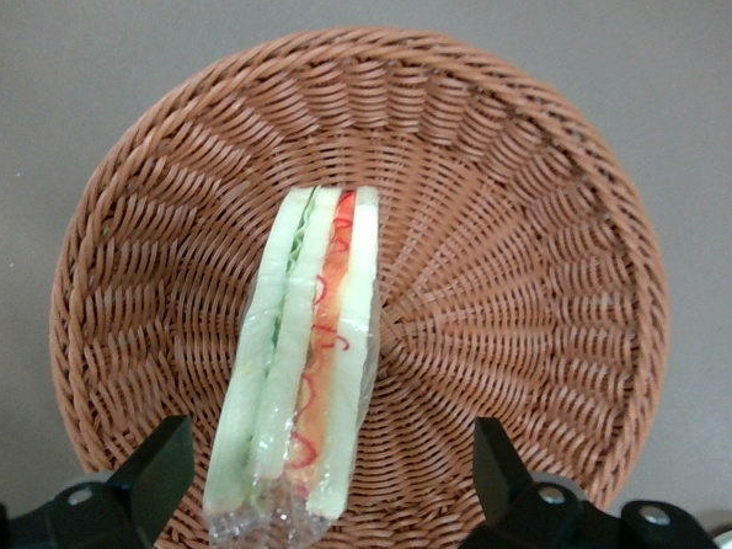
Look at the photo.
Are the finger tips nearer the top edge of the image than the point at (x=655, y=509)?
Yes.
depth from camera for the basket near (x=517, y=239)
It's about 267 mm away.
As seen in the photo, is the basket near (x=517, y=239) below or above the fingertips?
In the photo, the basket near (x=517, y=239) is above the fingertips.
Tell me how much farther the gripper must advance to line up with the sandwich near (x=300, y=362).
Roughly 11 mm.
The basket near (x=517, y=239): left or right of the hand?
Looks like right.
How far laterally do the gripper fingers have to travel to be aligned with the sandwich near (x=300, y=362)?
About 13 mm left.
